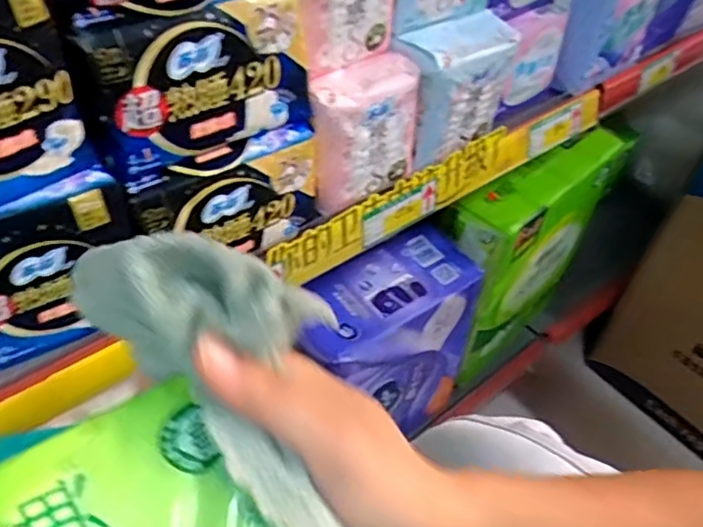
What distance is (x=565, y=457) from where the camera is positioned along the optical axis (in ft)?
1.215

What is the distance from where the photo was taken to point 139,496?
194 mm

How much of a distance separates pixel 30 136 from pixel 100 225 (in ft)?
0.205

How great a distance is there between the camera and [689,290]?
82.5cm

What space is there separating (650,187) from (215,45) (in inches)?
38.87

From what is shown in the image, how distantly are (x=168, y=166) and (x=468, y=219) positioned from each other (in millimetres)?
356

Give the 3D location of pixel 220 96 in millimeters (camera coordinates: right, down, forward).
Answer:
(-81, -103, 366)

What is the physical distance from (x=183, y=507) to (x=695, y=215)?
0.750 m

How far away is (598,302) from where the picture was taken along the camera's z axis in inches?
45.04

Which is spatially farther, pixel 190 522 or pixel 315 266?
pixel 315 266

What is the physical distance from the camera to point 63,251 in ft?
1.141

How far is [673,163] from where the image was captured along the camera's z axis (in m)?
1.054

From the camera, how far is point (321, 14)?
409 mm

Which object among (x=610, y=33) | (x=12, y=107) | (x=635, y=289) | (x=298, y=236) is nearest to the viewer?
(x=12, y=107)

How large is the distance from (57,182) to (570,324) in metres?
1.019

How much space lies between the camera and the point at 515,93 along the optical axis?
0.594 metres

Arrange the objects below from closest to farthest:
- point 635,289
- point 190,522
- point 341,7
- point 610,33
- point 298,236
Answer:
point 190,522 < point 341,7 < point 298,236 < point 610,33 < point 635,289

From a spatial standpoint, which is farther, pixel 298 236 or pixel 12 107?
pixel 298 236

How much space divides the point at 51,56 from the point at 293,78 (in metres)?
0.147

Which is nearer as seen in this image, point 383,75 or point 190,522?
point 190,522

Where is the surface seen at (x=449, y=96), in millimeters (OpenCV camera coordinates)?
(80, -137, 484)

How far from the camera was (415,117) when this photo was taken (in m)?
0.484

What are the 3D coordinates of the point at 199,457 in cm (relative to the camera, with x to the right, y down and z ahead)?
(-5.2, 6.6, 20.4)
